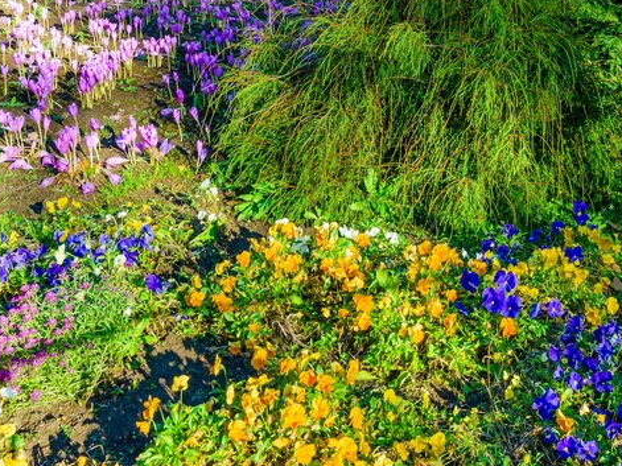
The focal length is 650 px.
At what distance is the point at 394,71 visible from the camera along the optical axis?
14.3 ft

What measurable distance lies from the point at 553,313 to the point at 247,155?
8.00 feet

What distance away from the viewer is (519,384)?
2.85 m

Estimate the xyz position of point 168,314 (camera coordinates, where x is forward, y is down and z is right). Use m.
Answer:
(3.38, 0.42, -0.73)

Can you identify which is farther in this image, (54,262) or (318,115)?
(318,115)

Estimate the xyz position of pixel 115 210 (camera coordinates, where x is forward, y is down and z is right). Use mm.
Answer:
(4320, -145, -1264)

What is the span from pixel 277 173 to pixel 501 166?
151 centimetres

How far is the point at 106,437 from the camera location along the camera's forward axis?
107 inches

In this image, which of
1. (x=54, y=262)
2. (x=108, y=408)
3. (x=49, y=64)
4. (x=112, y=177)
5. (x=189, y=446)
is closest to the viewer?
(x=189, y=446)

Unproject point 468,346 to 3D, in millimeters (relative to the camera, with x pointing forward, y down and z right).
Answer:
(3061, 542, 749)

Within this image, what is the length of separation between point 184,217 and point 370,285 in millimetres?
1604

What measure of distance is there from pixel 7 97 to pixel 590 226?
4.63 m

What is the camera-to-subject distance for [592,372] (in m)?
2.89

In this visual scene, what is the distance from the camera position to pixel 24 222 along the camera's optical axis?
4.18 m

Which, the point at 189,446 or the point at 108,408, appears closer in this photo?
the point at 189,446

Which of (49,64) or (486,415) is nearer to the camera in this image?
(486,415)

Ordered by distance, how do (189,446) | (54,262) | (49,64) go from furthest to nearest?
(49,64) > (54,262) > (189,446)

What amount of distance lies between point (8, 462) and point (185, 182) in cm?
276

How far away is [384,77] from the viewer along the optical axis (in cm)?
435

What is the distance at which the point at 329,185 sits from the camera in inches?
169

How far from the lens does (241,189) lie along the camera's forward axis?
15.5ft

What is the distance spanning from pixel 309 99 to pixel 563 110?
1.77 metres

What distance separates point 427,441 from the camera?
8.09 ft
